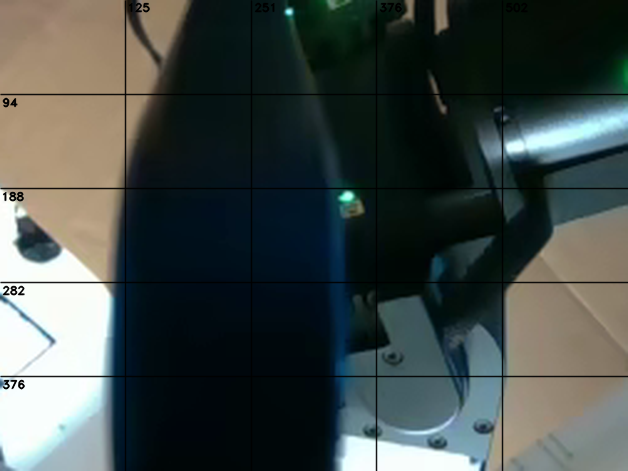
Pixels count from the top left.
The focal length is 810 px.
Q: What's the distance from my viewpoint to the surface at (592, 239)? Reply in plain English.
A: The range from the camera to the surface at (592, 239) is 0.989 m.
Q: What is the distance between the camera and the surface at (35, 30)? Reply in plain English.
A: The estimated depth of the surface at (35, 30) from the camera is 0.888 m.
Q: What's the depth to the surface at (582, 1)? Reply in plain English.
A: In camera coordinates, the surface at (582, 1) has a depth of 0.206 m.
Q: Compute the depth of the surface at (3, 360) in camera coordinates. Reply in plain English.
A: The surface at (3, 360) is at a depth of 3.069 m.
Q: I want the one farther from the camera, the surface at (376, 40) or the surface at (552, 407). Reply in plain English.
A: Of the pair the surface at (376, 40) and the surface at (552, 407), the one farther out is the surface at (552, 407).
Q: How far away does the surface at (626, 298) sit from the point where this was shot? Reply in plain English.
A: Seen from the camera, the surface at (626, 298) lies at a depth of 1.010 m.
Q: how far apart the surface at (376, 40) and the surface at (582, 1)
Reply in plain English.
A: The vector from the surface at (376, 40) to the surface at (582, 1) has a length of 0.053 m.
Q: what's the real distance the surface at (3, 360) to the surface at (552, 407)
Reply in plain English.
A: As the crow flies, the surface at (3, 360) to the surface at (552, 407) is 2.545 m.
